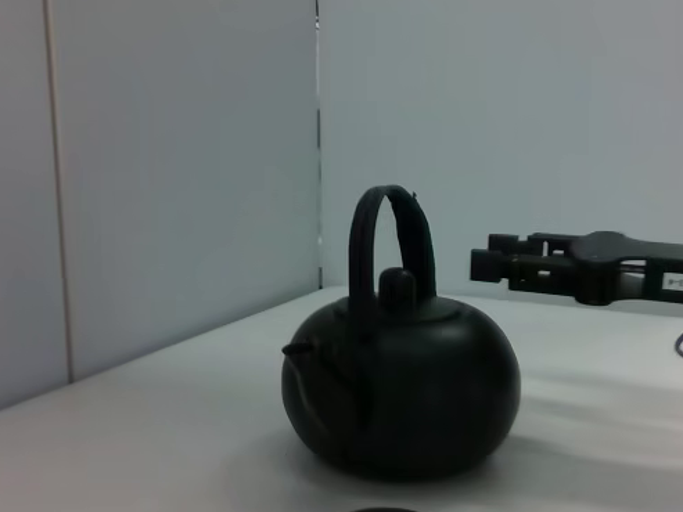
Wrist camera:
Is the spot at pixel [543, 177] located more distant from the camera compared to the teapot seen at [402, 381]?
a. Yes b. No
a.
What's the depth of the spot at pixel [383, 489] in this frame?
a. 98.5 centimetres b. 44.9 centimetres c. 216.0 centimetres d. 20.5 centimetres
b.
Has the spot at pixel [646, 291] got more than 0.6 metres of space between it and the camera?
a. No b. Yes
a.
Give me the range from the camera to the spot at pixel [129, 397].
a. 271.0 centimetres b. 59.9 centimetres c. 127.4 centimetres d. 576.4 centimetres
b.
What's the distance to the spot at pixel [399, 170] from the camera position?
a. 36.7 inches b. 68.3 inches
a.
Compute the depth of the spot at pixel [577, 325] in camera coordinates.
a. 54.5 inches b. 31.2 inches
b.
